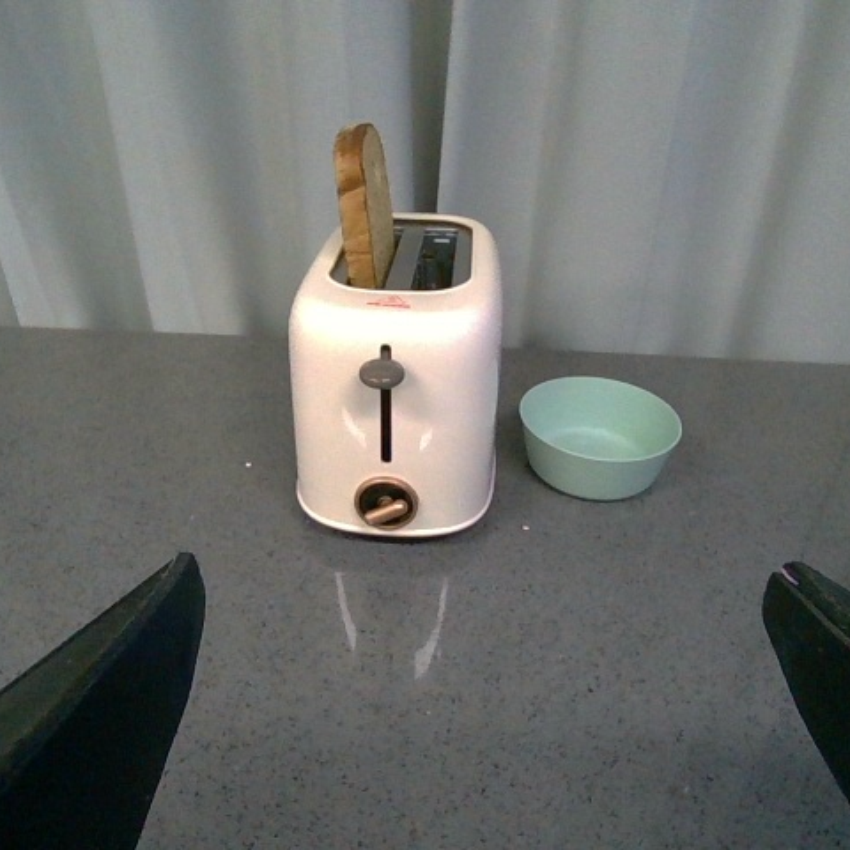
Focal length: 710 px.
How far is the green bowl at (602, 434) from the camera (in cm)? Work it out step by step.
Real span ≈ 11.4 cm
Edges: (526, 439), (679, 439)
Apparent span = 679 - 526 = 153 px
Distance = focal length × real span / apparent span = 710 × 11.4 / 153 = 52.9 cm
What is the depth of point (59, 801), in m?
0.07
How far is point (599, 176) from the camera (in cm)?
64.3
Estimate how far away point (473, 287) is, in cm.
42.3
